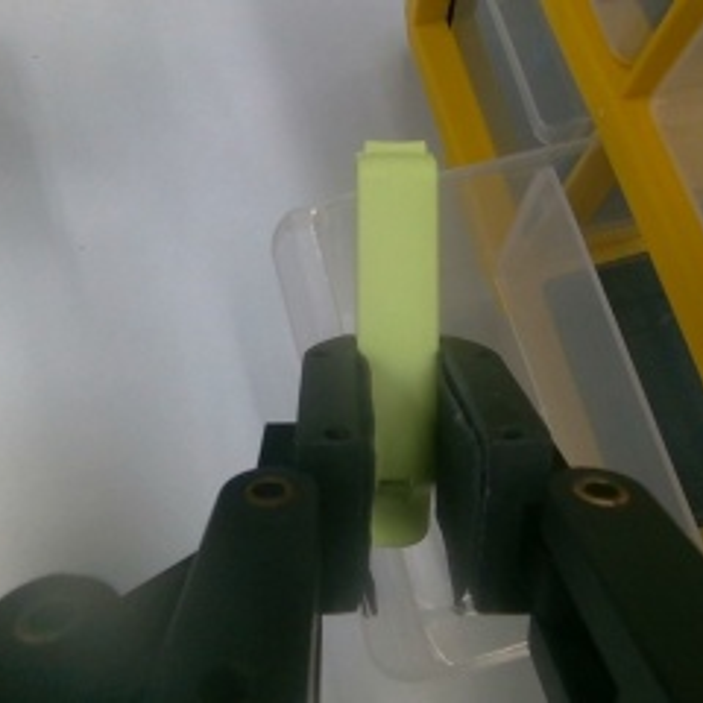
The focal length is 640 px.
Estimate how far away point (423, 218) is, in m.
0.086
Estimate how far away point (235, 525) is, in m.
0.065
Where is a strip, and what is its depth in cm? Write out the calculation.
Position in the image: (396, 314)
Opposite edges: (358, 344), (437, 344)
Size in the image = 437 − 358 = 79 px
Real size ≈ 1.1 cm
Depth = focal length × real size ÷ size in the image = 640 × 1.1 ÷ 79 = 8.9 cm
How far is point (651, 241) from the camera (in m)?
0.155
